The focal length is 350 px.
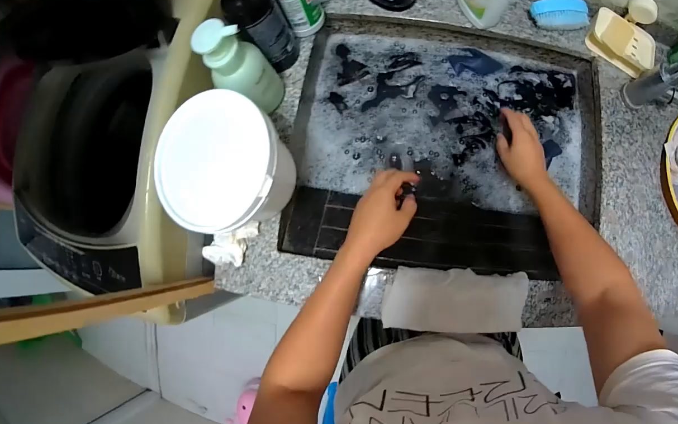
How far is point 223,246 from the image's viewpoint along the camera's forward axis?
51.8cm

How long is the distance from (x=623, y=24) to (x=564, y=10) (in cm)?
13.5

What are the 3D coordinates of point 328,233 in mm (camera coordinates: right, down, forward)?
(-17, 34, 557)

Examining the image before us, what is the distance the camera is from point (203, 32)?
33.6cm

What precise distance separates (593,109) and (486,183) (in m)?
0.24

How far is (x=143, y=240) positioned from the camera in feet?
1.36

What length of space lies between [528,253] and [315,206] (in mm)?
393

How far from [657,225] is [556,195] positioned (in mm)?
263

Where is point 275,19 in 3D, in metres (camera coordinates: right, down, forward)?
(-0.100, -0.258, 0.418)

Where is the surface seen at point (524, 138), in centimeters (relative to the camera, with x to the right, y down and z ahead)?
(27.4, -10.8, 45.1)

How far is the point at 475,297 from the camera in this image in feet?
1.48

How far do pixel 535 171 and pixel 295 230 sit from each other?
378mm

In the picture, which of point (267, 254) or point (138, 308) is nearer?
point (138, 308)

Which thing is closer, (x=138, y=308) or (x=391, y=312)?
(x=138, y=308)

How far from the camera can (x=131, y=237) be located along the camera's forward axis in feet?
1.38

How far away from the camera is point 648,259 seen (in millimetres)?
407

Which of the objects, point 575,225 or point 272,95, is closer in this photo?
point 575,225

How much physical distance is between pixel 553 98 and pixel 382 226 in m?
0.44

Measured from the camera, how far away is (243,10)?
367mm

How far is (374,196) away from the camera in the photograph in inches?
17.21

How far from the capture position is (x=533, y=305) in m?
0.44
